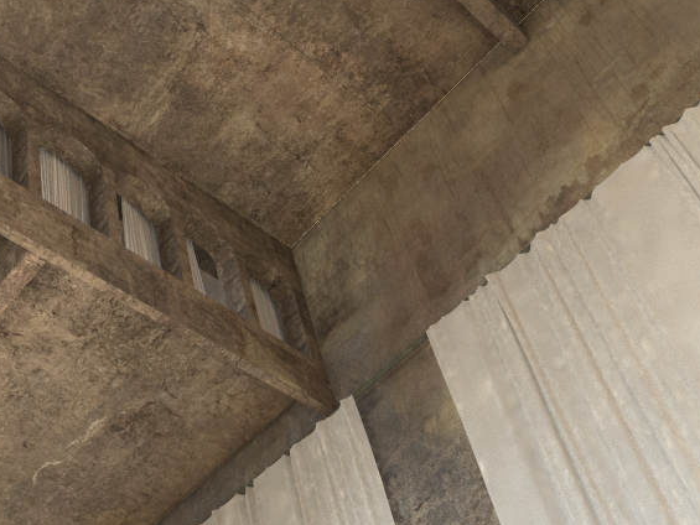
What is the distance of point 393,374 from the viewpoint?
35.1 feet

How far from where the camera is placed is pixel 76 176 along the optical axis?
436 inches

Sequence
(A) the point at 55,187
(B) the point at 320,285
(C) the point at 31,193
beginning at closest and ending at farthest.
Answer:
1. (C) the point at 31,193
2. (A) the point at 55,187
3. (B) the point at 320,285

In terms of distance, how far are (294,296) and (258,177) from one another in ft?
4.54

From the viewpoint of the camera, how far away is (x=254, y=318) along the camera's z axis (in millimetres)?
11046

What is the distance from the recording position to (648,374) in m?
8.43

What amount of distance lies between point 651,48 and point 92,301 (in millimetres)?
5508

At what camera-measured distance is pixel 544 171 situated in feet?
34.8

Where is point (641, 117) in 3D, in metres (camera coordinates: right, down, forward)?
(2.49, -1.21, 10.10)

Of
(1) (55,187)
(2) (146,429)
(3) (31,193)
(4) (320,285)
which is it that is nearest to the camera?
(3) (31,193)

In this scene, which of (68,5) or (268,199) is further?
(268,199)

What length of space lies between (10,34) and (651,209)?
6158mm

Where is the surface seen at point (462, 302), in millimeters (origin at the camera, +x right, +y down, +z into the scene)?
(1028, 381, 10238)

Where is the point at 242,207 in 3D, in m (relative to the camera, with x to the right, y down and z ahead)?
(-1.23, -0.62, 12.61)

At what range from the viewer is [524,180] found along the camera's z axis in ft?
35.3

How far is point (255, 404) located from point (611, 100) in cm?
450

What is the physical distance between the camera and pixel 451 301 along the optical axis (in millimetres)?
10630

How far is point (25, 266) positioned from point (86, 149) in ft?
6.94

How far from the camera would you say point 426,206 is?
1163 cm

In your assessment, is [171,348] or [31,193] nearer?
[31,193]

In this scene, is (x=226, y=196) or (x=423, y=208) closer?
(x=423, y=208)

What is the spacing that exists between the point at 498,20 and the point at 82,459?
6.18 meters

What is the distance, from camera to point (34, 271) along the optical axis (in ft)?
30.0
